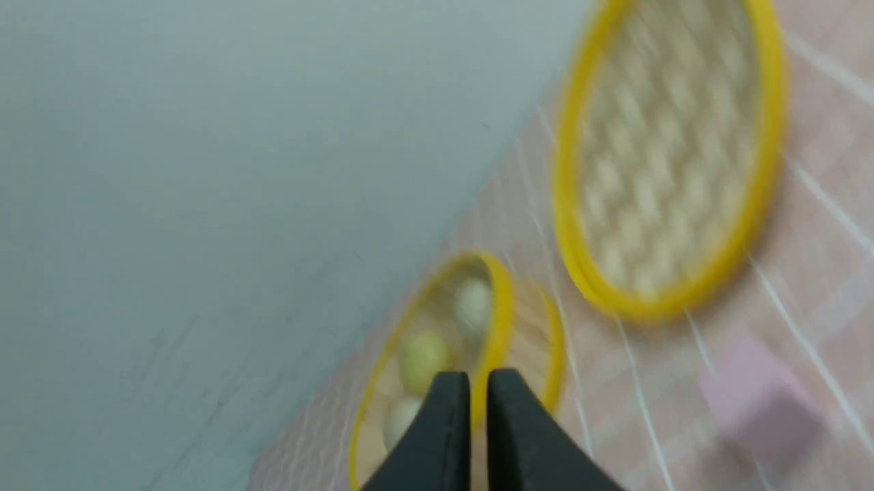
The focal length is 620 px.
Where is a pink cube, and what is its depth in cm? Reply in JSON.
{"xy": [766, 411], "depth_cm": 28.4}
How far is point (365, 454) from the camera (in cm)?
55.2
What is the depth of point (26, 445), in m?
0.879
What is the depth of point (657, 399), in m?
0.373
